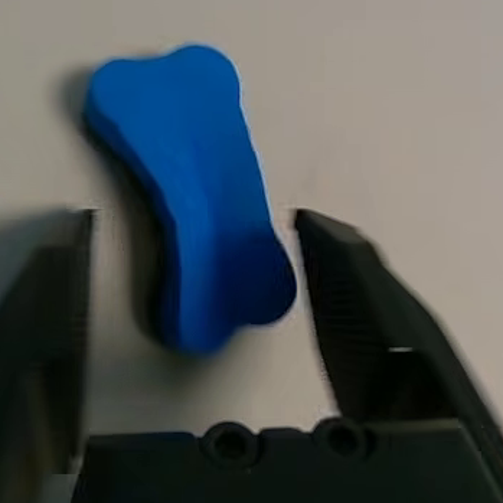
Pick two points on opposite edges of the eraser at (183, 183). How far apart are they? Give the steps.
True size ≈ 7.7 cm
Opposite edges: (148, 57), (227, 340)
Apparent size = √((227 − 148)² + (340 − 57)²) = 294 px
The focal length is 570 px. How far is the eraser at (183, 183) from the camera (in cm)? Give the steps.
Depth = focal length × true size / apparent size = 570 × 7.7 / 294 = 14.9 cm
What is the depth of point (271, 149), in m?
0.170
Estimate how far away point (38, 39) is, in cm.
15.6
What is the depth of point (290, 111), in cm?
17.4
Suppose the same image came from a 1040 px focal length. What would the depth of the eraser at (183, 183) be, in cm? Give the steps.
Depth = focal length × true size / apparent size = 1040 × 7.7 / 294 = 27.2 cm
